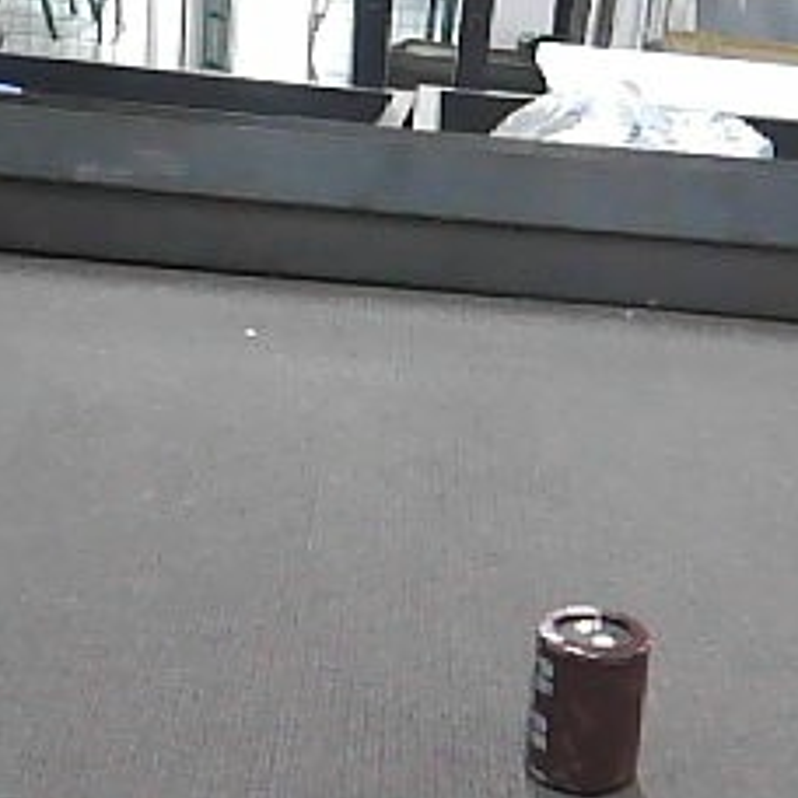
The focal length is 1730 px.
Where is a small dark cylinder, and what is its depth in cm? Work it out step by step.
Pixel: (593, 701)
Edge pixels: (577, 792), (597, 611)
Span in the image = √((597 − 577)² + (792 − 611)²) = 182 px
Actual span ≈ 4.8 cm
Depth = focal length × actual span / span in the image = 1730 × 4.8 / 182 = 45.6 cm
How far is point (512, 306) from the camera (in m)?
0.913
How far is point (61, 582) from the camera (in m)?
0.550
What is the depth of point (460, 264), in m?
0.935
